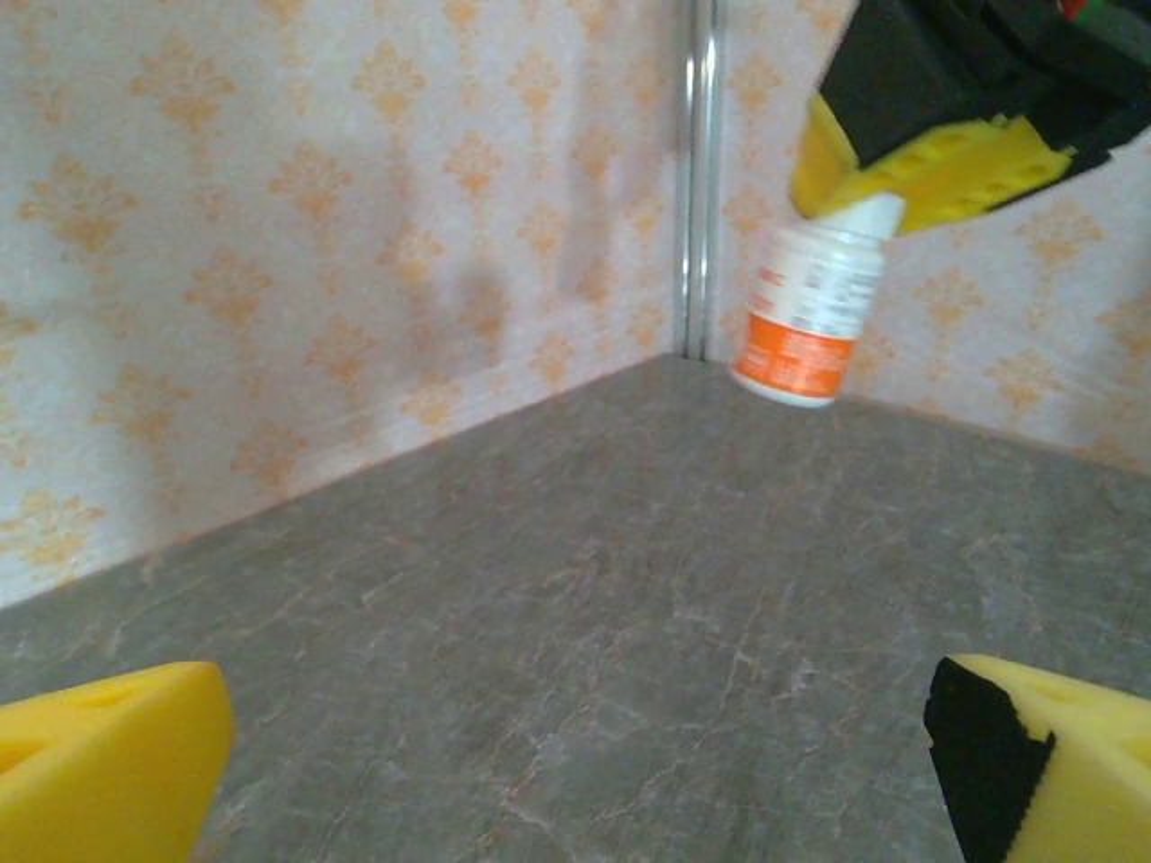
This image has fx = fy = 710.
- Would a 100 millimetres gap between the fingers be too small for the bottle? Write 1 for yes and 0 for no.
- 0
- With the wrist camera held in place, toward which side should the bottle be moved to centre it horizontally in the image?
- left
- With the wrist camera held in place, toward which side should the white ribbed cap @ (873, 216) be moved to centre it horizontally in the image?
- left
